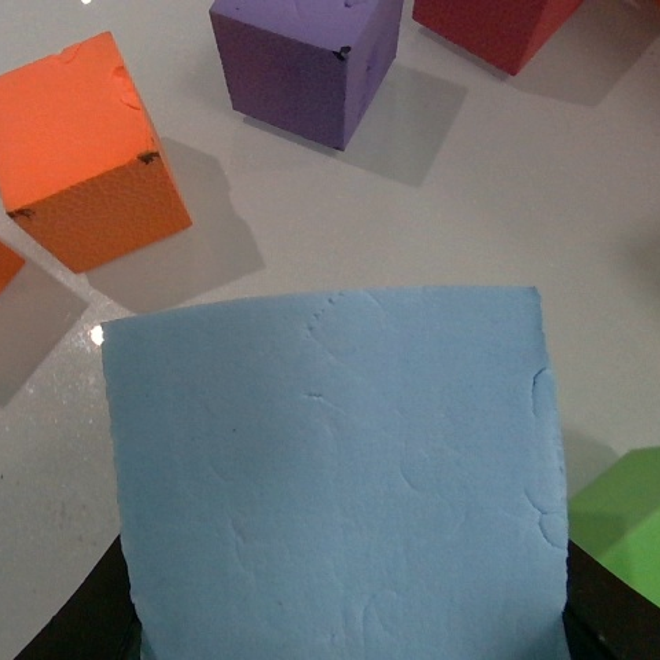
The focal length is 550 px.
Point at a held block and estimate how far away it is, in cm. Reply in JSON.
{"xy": [338, 466], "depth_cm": 6.6}
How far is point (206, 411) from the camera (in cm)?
6.8
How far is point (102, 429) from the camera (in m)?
0.231
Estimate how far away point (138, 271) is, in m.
0.249
